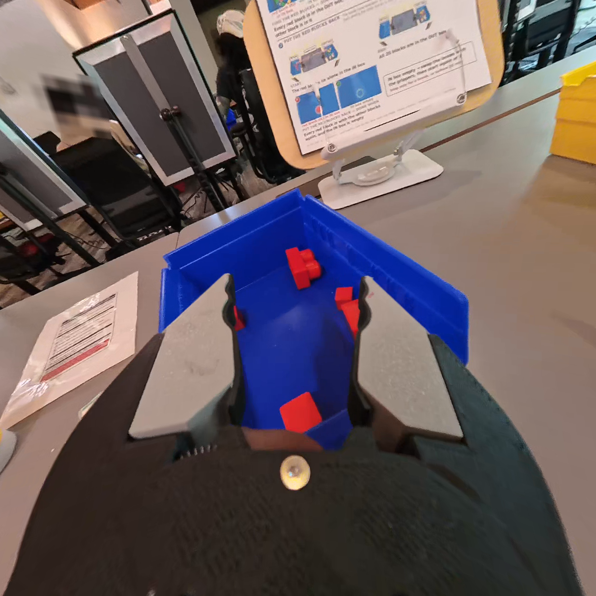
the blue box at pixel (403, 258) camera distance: 0.197m
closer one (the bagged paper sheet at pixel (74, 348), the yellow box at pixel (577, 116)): the yellow box
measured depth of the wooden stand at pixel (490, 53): 0.353m
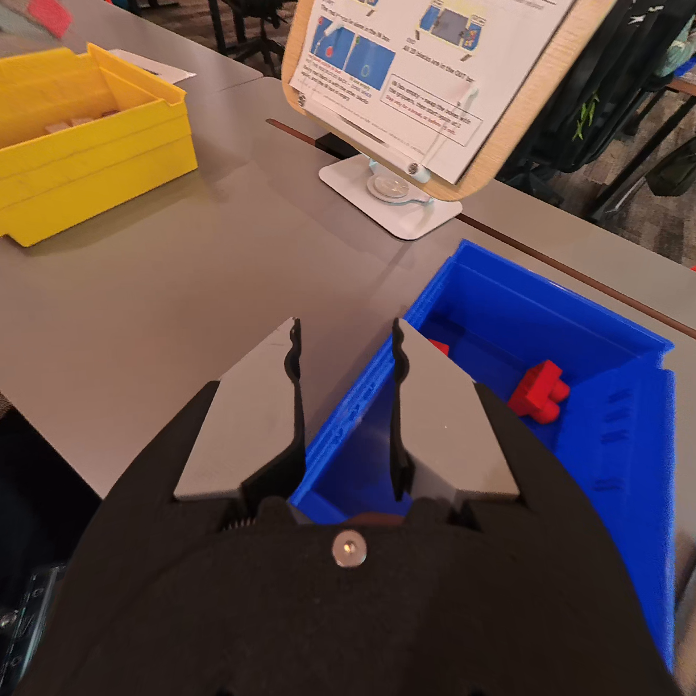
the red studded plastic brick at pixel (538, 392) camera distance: 0.301m
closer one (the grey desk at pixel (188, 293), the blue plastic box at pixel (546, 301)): the blue plastic box
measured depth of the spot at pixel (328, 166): 0.532m
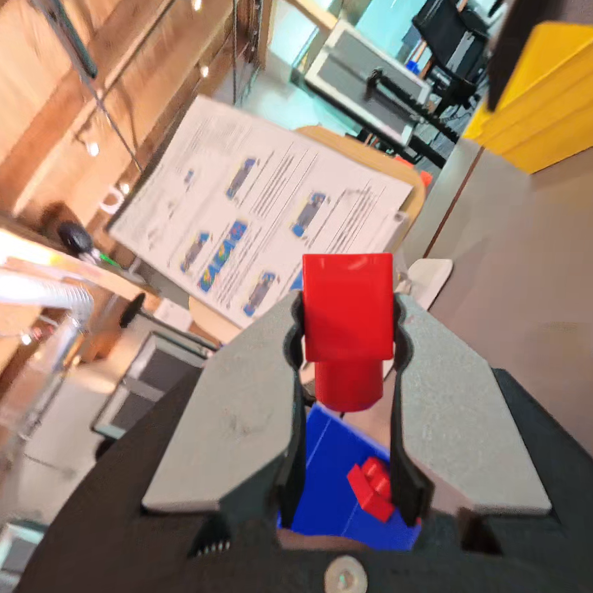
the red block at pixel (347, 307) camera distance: 0.126m
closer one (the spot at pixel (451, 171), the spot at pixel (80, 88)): the spot at pixel (451, 171)
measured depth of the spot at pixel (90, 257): 5.151m
